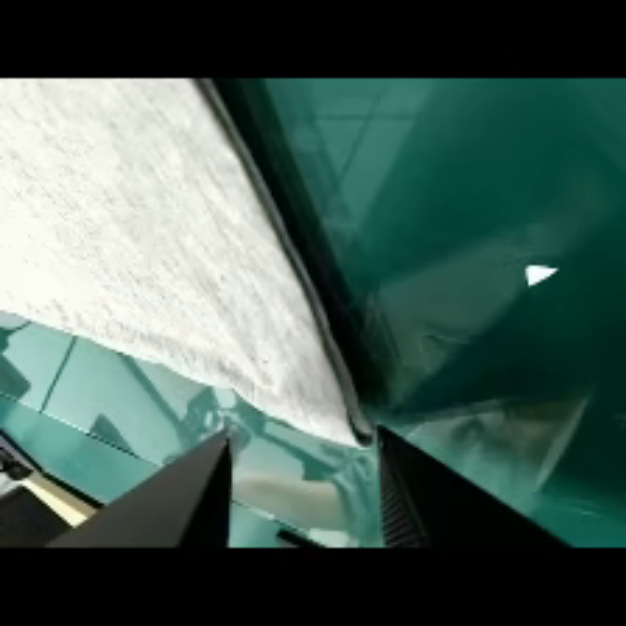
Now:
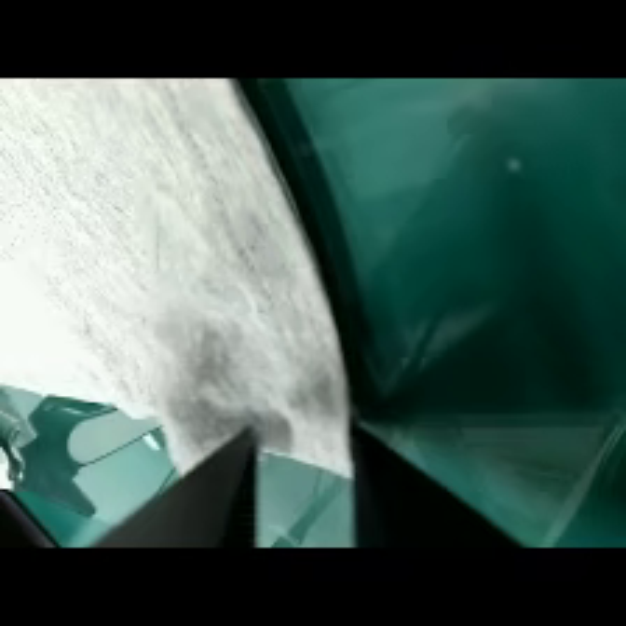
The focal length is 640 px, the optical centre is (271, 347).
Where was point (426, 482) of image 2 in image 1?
on the gripper
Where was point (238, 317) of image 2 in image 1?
moved
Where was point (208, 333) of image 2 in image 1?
moved
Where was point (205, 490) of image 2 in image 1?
on the gripper
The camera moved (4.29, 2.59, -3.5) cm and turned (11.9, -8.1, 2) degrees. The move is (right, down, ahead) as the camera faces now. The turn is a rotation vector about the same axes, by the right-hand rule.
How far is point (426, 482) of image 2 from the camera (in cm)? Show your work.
Same point in image 1: it moves with the camera, so can't triangulate
Estimated depth ≈ 12.7 cm
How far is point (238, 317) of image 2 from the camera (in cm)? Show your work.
Same point in image 1: it moved, so can't triangulate
Estimated depth ≈ 18.4 cm
